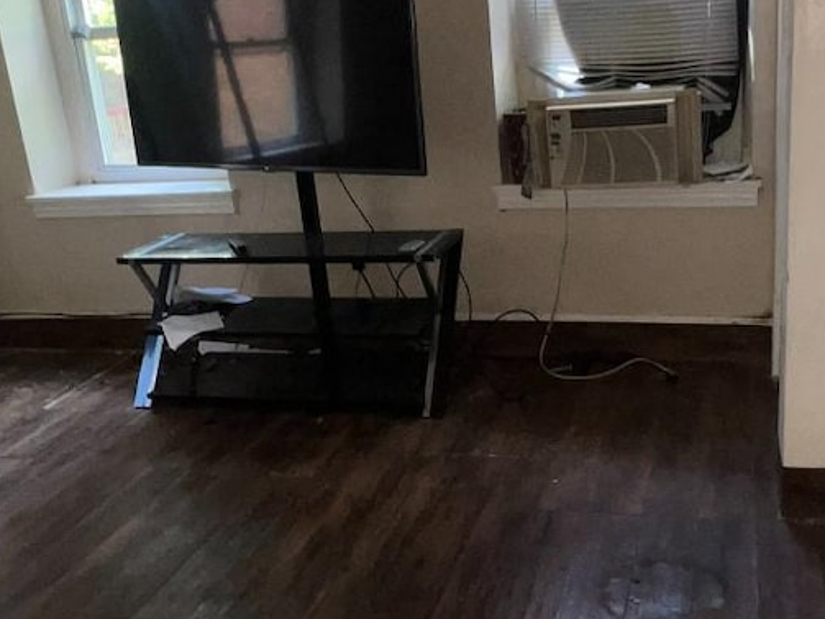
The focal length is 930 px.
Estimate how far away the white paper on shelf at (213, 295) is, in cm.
335.5
